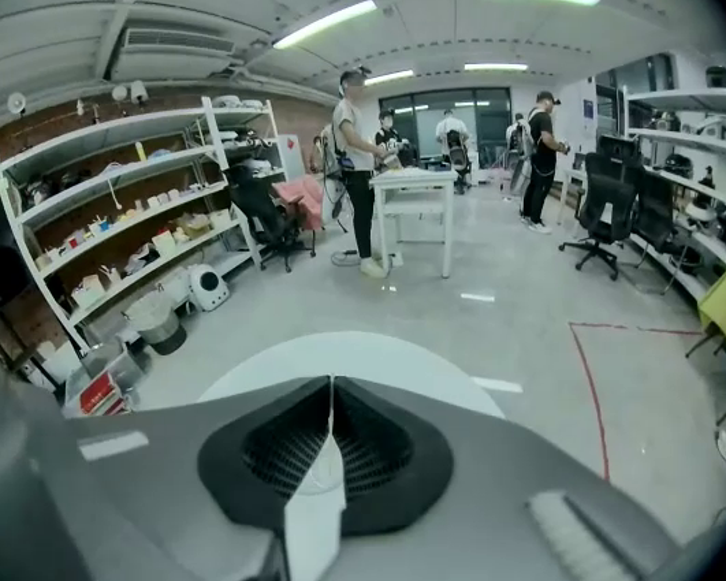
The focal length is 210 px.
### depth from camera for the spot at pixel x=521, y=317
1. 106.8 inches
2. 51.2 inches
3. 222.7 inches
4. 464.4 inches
2

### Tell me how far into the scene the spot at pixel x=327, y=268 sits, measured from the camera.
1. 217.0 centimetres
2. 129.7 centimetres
1

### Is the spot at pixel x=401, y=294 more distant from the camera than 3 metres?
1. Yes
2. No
2

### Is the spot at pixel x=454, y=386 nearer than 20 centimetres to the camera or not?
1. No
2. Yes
1

